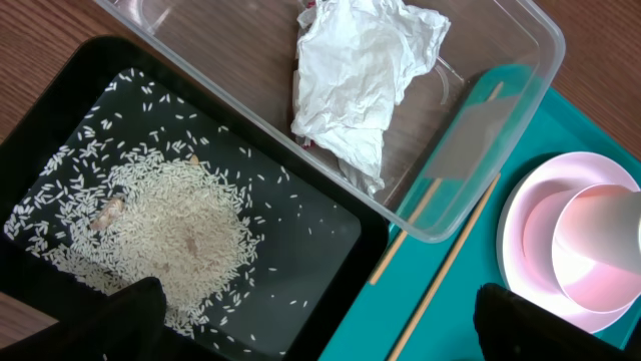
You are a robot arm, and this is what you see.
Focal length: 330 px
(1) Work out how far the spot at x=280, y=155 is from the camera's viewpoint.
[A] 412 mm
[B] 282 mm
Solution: B
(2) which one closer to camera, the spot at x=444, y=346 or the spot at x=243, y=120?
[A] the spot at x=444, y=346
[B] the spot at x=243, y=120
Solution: B
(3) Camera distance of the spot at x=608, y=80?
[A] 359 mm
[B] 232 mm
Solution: A
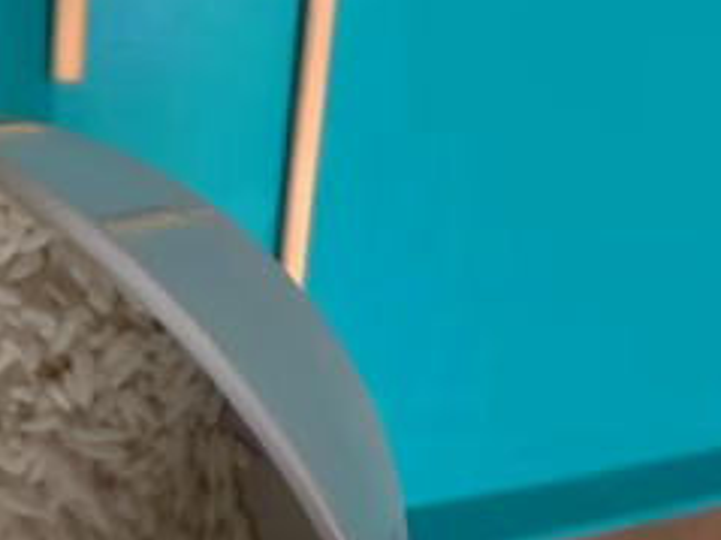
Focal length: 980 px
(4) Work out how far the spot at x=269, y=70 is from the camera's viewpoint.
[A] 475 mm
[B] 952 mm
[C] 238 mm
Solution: C
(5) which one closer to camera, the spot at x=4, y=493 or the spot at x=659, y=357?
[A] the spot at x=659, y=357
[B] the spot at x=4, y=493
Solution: B
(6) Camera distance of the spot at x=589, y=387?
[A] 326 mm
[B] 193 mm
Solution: A
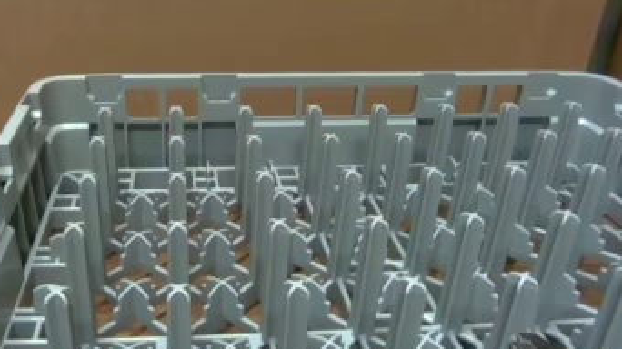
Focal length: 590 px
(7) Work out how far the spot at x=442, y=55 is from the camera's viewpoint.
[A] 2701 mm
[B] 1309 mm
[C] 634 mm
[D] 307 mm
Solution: C
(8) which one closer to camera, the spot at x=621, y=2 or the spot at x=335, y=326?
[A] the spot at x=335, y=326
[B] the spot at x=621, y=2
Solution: A
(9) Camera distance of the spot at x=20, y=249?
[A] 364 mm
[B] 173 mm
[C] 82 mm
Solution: A
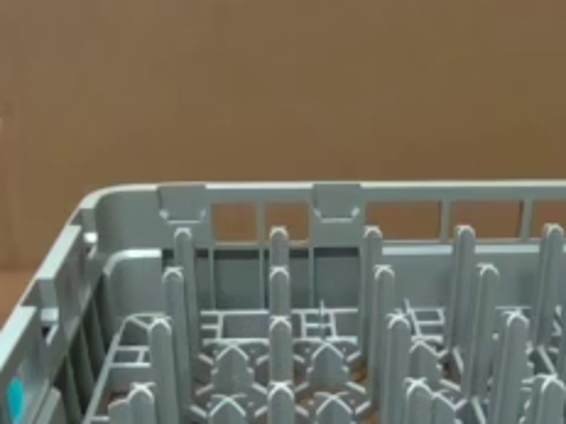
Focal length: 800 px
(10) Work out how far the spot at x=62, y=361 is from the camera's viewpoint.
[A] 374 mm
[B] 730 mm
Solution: A
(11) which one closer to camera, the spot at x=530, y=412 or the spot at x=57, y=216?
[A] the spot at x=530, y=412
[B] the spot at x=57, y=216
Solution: A
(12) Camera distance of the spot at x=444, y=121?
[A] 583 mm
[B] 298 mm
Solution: A
